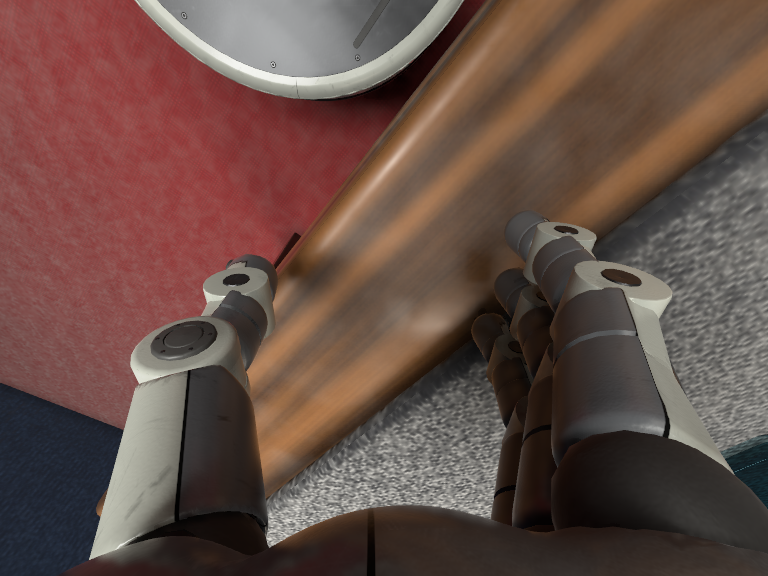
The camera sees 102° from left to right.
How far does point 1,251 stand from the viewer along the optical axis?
3.024 feet

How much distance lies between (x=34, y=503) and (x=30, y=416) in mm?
318

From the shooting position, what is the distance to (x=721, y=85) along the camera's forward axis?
143 mm

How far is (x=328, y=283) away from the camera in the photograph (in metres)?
0.193

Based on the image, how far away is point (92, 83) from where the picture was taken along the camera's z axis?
0.717m

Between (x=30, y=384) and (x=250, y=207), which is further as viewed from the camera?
(x=30, y=384)

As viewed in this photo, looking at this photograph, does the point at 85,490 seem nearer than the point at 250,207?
No

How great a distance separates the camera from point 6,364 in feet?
3.762

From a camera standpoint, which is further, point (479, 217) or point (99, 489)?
point (99, 489)

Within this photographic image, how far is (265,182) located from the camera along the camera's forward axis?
83.5cm

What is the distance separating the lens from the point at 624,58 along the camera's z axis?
0.137 metres

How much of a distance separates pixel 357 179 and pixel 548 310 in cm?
11.4

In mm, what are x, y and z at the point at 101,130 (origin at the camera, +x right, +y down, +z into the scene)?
(-692, -386, 766)

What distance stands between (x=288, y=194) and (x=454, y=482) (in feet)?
2.586

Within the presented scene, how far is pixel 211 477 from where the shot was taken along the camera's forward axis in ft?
0.207

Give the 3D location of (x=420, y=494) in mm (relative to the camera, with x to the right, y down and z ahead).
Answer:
(33, 185, 280)

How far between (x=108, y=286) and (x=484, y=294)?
4.016 feet

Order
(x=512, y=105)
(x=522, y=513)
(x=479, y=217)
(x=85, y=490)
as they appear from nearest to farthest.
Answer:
1. (x=522, y=513)
2. (x=512, y=105)
3. (x=479, y=217)
4. (x=85, y=490)

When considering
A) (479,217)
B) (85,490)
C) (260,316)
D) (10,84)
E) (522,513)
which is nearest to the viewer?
(522,513)

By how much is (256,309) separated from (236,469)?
0.067m

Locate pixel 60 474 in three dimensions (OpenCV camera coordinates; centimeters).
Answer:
(-117.9, 68.0, 113.8)

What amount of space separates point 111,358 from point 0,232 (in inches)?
19.49

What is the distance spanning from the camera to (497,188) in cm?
16.5
